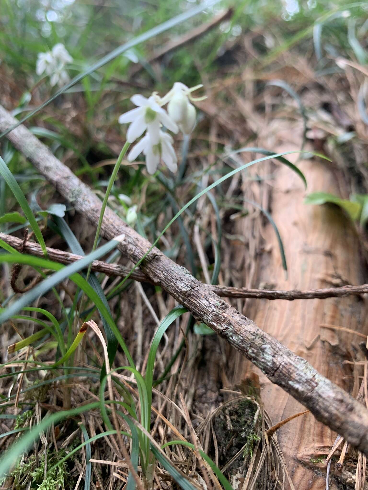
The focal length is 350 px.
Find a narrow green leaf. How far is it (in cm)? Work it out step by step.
Position in the image: (199, 196)
Edge pixels: (111, 291), (314, 153)
Apparent span = sqrt((314 - 111)**2 + (291 - 153)**2) = 245 px
Real span ~ 6.7 cm
Distance from the camera = focal length * real span / apparent span = 350 * 6.7 / 245 = 9.6 cm
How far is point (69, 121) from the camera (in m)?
0.18
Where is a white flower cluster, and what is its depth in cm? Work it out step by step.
Position in the image: (155, 121)
Edge pixels: (131, 161), (183, 84)
Apparent span = sqrt((183 - 131)**2 + (161 - 84)**2) = 93 px
Real span ~ 2.7 cm
Distance from the camera = focal length * real span / apparent span = 350 * 2.7 / 93 = 10.2 cm
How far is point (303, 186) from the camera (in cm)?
16.6
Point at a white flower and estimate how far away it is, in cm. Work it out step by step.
Position in the image: (146, 119)
Edge pixels: (121, 114), (176, 125)
Apparent span = sqrt((176 - 121)**2 + (125 - 114)**2) = 56 px
Real span ~ 1.6 cm
Distance from the camera = focal length * real span / apparent span = 350 * 1.6 / 56 = 10.0 cm
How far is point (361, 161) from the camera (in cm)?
17.4
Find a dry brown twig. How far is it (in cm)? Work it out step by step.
Position in the image: (185, 39)
Edge pixels: (129, 73), (232, 10)
Apparent span = sqrt((232 - 129)**2 + (73 - 10)**2) = 121 px
Real span ~ 7.8 cm
Distance from the camera = focal length * real span / apparent span = 350 * 7.8 / 121 = 22.6 cm
